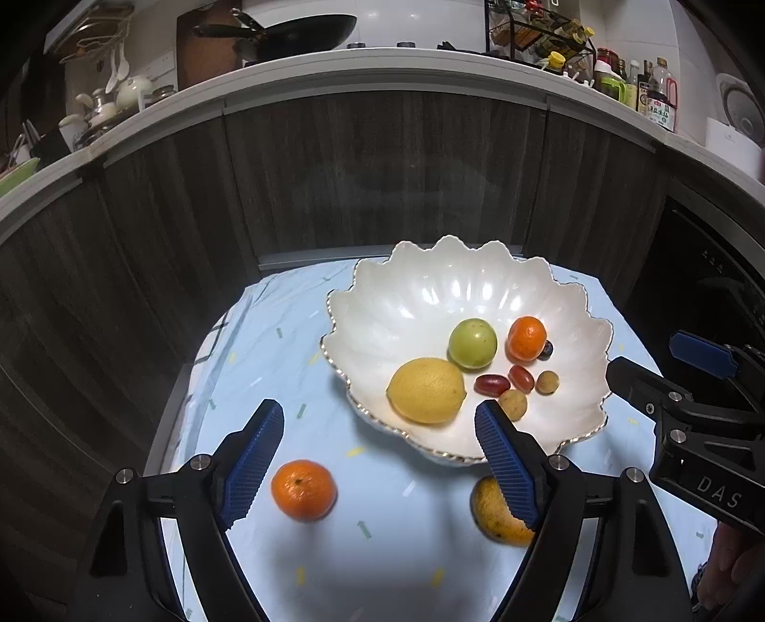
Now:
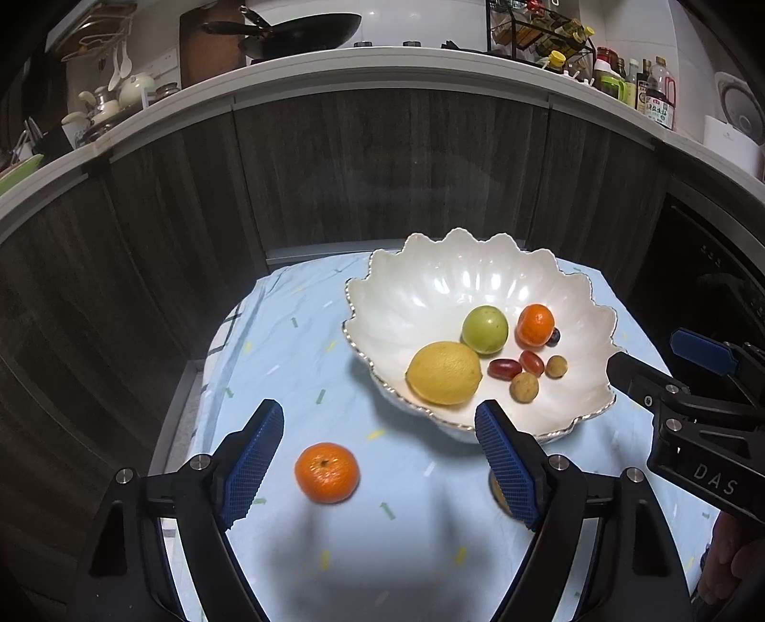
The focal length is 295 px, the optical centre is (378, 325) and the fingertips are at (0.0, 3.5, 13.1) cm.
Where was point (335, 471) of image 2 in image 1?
[309, 489]
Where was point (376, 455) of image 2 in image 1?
[355, 474]
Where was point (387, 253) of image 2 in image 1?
[372, 263]
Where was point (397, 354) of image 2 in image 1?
[379, 369]
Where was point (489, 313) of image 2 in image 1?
[477, 327]
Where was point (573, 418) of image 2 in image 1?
[561, 442]
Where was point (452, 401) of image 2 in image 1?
[433, 420]
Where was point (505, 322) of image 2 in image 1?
[494, 336]
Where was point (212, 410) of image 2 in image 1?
[194, 421]
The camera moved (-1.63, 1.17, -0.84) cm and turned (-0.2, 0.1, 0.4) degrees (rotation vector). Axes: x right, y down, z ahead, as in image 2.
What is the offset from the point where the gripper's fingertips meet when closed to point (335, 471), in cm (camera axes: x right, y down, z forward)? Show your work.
In image 1: (309, 489)
Lens distortion: too large to triangulate
Depth by eye ≈ 18.2 cm
Right of the camera ≈ -3.0 cm
Down from the camera ≈ 10.0 cm
Offset = (right, down, depth) - fingertips = (-3.0, 10.0, 18.2) - (0.0, 3.5, 13.1) = (-3.0, 6.5, 5.1) cm
Between the fingers? no
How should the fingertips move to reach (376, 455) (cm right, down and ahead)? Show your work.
In image 1: (355, 474)
Lens distortion: too large to triangulate
Depth by eye ≈ 22.2 cm
Right of the camera ≈ -0.2 cm
Down from the camera ≈ 10.6 cm
Offset = (right, down, depth) - fingertips = (-0.2, 10.6, 22.2) - (0.0, 3.5, 13.1) = (-0.2, 7.1, 9.1) cm
Between the fingers? no
